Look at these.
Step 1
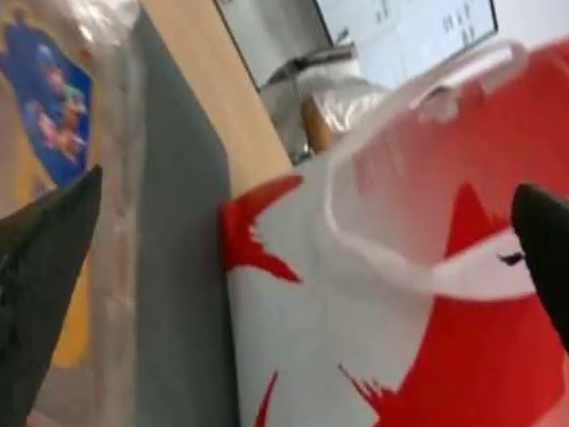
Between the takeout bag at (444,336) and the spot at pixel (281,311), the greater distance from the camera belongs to the spot at pixel (281,311).
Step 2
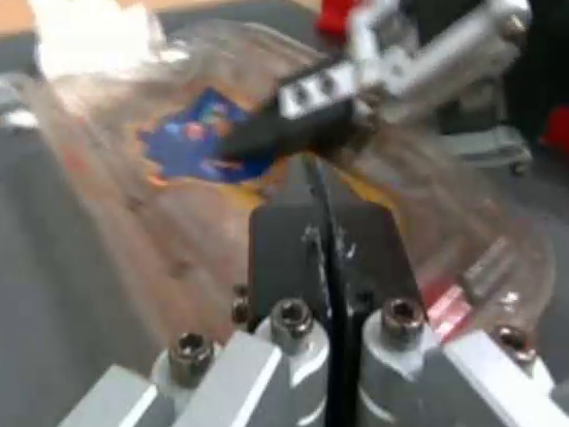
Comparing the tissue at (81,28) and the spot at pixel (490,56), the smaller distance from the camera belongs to the spot at pixel (490,56).
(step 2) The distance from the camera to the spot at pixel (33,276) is 0.184 m.
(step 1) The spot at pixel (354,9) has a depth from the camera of 2.912 m.
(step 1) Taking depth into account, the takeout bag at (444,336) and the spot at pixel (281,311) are 0.113 m apart.
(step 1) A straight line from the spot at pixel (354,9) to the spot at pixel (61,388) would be 2.916 m long.
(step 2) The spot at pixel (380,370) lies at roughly 0.090 m from the camera.
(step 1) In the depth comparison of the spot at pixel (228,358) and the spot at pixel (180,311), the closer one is the spot at pixel (180,311).
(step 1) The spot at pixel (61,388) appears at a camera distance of 0.199 m.
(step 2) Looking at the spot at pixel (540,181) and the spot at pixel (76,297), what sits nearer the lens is the spot at pixel (76,297).
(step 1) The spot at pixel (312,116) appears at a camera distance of 1.979 m.
